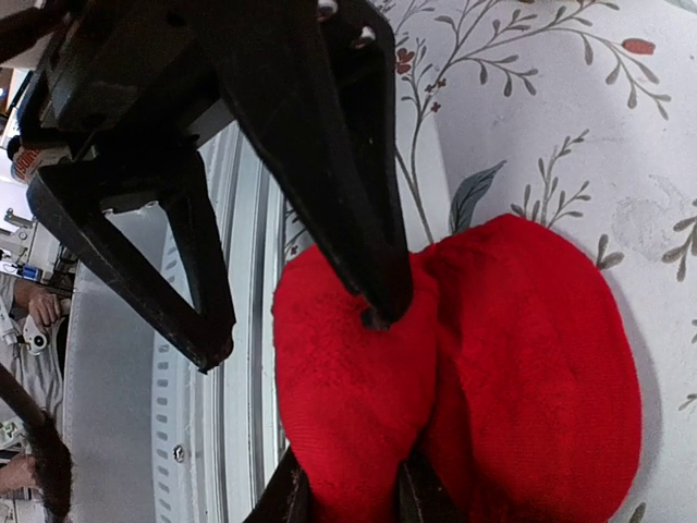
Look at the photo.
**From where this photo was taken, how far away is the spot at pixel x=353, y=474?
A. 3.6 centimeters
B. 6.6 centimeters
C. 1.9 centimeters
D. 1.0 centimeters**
B

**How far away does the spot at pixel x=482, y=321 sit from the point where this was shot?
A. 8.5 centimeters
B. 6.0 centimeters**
A

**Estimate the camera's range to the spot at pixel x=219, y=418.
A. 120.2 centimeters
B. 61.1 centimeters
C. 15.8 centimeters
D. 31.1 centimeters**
C

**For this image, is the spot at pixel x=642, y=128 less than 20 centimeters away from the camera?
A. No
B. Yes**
B

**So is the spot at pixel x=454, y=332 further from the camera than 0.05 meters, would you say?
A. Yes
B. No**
A

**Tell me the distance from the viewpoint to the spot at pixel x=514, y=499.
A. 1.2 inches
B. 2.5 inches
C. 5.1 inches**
B

